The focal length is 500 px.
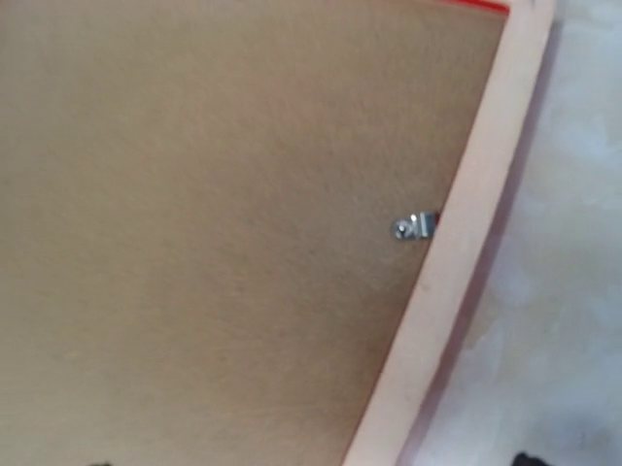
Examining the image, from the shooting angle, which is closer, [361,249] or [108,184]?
[361,249]

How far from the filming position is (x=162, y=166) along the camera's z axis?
20.3 centimetres

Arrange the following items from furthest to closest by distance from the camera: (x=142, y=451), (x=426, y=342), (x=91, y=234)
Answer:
(x=91, y=234)
(x=142, y=451)
(x=426, y=342)

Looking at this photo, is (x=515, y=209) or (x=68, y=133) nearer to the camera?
(x=515, y=209)

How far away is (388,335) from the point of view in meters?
0.164

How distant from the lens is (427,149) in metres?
0.172

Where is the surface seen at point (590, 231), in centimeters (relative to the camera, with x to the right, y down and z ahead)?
(10.0, -0.1, 16.0)

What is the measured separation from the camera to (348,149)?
181mm

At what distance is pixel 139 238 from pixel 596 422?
0.609 feet

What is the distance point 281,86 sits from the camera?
0.194m

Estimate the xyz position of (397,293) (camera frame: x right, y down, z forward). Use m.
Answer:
(0.031, 0.020, 0.166)

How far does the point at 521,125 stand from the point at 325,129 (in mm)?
71

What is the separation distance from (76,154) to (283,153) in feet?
0.344

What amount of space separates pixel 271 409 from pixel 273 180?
8.4 cm

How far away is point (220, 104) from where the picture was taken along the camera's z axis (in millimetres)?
201

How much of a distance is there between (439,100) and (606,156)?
6.5 centimetres

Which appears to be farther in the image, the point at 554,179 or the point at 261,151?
the point at 261,151

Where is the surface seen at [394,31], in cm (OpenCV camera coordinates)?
(3.5, -8.0, 18.5)

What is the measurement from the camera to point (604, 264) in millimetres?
156

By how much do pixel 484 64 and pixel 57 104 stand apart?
0.658 feet

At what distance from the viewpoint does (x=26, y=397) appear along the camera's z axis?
7.95 inches

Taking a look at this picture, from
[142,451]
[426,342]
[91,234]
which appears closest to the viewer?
[426,342]

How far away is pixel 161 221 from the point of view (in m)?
0.198
